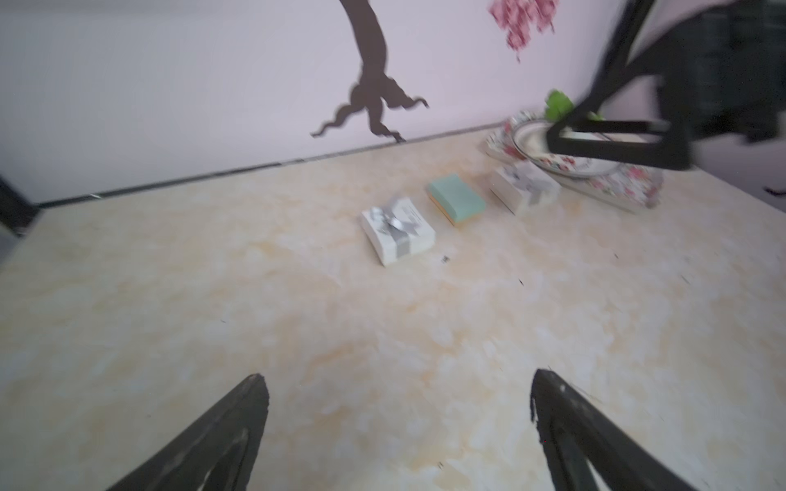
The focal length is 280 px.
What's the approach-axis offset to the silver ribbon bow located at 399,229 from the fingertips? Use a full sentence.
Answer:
In the gripper's forward direction, the gap from the tips to the silver ribbon bow located at 399,229 measures 263 millimetres.
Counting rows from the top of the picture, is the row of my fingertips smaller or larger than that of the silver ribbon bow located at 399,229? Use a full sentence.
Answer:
The row number is larger for the fingertips.
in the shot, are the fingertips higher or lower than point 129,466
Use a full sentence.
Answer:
The fingertips are higher in the shot.
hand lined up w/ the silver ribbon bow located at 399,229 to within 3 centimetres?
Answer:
no
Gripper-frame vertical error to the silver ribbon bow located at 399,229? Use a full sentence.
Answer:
For the arm to point straight at the silver ribbon bow located at 399,229, its up/down shift in gripper coordinates is 70 millimetres down.
